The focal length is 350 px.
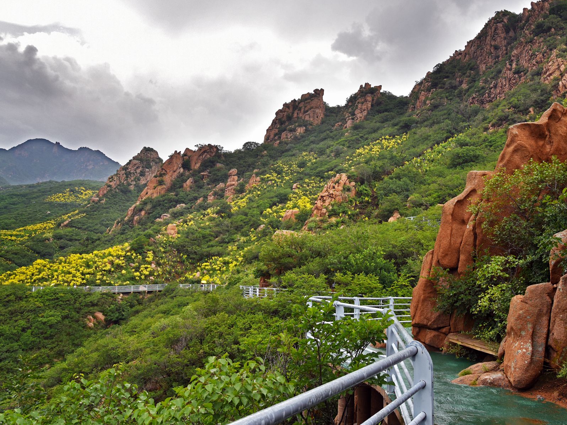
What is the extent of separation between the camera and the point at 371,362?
3.64m

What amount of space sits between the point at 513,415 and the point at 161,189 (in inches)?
3065

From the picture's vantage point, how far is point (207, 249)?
4194 centimetres

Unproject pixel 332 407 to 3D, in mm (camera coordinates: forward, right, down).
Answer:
(3944, 564, 2188)

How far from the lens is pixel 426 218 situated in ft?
66.1

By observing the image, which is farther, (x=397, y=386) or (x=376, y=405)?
(x=376, y=405)

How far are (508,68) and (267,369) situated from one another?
206 ft

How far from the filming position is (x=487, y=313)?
801 centimetres

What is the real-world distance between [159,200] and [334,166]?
36.7 metres

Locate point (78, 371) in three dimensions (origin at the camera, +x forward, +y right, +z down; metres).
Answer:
(17.51, -9.62, 7.52)

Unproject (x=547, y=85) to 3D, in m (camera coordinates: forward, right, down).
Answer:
(35.85, 28.76, -13.82)

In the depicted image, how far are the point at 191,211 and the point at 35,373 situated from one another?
2389 inches

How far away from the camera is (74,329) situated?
1171 inches

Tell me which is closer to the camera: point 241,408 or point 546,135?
point 241,408

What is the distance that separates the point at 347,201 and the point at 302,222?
6.16m

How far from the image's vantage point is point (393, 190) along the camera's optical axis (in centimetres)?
3046

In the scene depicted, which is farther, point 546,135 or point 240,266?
point 240,266

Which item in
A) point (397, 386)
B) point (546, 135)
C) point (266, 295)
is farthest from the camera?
point (266, 295)

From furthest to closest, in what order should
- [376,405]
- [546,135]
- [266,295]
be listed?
[266,295]
[546,135]
[376,405]

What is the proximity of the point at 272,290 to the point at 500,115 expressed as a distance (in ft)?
114

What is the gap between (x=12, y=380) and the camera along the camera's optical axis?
20.1ft

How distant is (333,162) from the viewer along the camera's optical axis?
5817 cm

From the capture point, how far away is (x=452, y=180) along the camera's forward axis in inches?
1079
